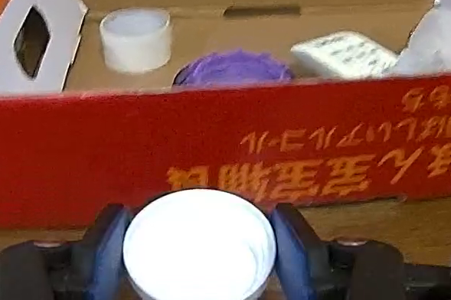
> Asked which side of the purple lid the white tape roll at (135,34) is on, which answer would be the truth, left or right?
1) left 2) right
1
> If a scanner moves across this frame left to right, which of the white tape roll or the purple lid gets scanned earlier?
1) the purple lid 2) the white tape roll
2
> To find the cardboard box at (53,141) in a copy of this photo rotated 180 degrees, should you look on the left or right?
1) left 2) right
2
